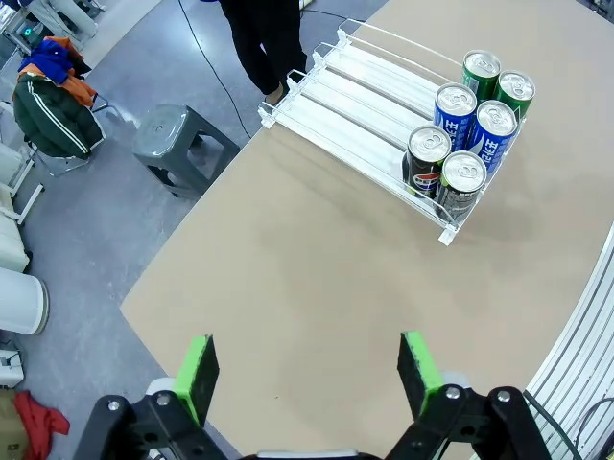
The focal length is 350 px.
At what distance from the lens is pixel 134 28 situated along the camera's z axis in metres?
2.441

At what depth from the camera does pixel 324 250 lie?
0.505 meters

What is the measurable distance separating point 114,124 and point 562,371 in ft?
8.472

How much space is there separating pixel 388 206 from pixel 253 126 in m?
1.388

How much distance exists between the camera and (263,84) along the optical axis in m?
1.536

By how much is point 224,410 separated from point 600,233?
0.648 metres

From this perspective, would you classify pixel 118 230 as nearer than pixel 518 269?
No

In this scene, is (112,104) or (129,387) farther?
(112,104)

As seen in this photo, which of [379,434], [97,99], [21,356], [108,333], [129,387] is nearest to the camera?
[379,434]

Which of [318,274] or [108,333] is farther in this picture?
[108,333]

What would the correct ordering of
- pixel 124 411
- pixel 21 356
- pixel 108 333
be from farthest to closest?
pixel 21 356 → pixel 108 333 → pixel 124 411

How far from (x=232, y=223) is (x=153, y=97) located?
1.927 m

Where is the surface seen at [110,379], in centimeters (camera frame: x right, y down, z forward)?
(-103.1, 76.6, 148.2)

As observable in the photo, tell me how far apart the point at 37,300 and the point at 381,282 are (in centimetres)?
212.7

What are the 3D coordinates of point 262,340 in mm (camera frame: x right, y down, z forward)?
(-68, 159, 488)

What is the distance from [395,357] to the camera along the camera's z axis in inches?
17.23

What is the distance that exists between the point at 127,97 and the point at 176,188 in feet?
3.556

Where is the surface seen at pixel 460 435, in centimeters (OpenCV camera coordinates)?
(4.9, 6.5, 8.9)

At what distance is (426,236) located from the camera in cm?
47.4

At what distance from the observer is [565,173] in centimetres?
44.1

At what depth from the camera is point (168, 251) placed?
0.571 meters

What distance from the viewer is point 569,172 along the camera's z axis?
1.440 ft

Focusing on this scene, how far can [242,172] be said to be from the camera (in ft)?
1.899
